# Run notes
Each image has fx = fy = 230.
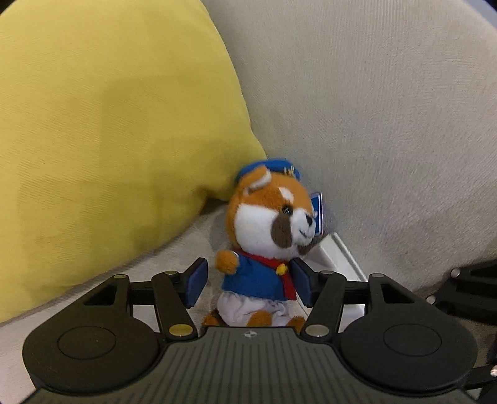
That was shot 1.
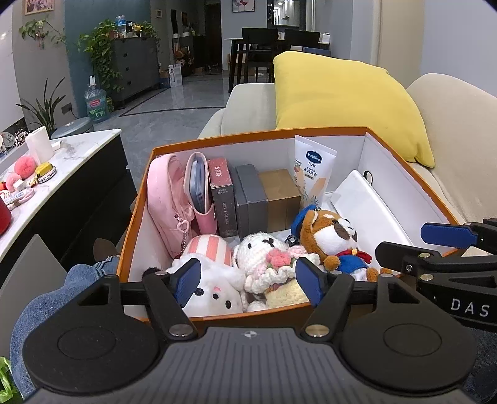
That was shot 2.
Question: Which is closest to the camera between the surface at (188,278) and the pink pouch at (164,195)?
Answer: The surface at (188,278).

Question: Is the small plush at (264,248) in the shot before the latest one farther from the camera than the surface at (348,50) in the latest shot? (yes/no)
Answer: No.

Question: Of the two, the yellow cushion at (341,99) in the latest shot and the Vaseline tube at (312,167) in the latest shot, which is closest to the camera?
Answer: The Vaseline tube.

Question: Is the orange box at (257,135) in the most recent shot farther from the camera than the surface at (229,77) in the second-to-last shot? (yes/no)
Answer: Yes.

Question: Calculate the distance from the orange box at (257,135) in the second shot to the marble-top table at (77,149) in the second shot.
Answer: About 647 mm.

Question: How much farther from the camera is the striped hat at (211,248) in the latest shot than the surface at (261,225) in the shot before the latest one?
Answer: 88 mm.

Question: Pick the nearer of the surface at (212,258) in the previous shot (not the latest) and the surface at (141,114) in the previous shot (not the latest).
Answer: The surface at (141,114) in the previous shot (not the latest).

